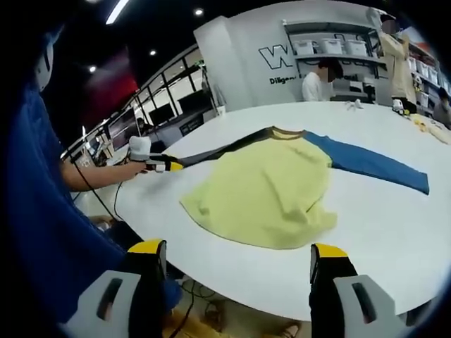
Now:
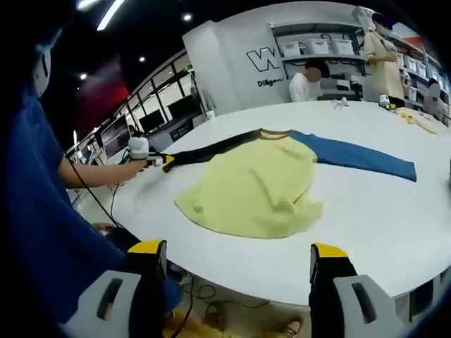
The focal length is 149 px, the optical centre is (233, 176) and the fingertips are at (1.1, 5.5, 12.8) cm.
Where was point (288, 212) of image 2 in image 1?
[300, 223]
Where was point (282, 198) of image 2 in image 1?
[295, 207]
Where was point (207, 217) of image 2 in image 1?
[213, 220]
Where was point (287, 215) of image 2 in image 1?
[300, 226]
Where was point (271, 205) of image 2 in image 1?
[282, 212]
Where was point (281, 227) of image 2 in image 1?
[291, 236]
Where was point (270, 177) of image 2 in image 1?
[282, 181]
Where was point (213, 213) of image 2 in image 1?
[219, 216]
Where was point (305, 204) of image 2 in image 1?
[318, 213]
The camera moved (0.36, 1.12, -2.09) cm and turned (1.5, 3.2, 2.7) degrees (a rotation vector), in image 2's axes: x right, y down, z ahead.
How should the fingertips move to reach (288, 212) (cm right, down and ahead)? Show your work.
Same point in image 1: (300, 223)
Lens distortion: too large to triangulate
Depth: about 22.9 cm
Right of the camera: about 9.1 cm
Down from the camera: about 6.0 cm
From the fingertips = (right, down, depth) - fingertips = (9.1, 6.0, 22.9) - (1.1, 5.5, 12.8) = (8.0, 0.5, 10.1) cm
If I closed now, would that point be between the fingertips? no
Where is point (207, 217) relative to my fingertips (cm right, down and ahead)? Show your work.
Same point in image 1: (213, 220)
Lens distortion: small
Corrected for the turn = (213, 220) rotated by (-1.5, -3.2, -2.7) degrees = (206, 226)
Parallax in y = 226 - 217 = 9 px, too small to triangulate
Depth: about 29.2 cm
Right of the camera: about -5.2 cm
Down from the camera: about 8.3 cm
From the fingertips = (right, down, depth) - fingertips = (-5.2, 8.3, 29.2) - (1.1, 5.5, 12.8) = (-6.3, 2.8, 16.4) cm
If I closed now, would that point be between the fingertips? no
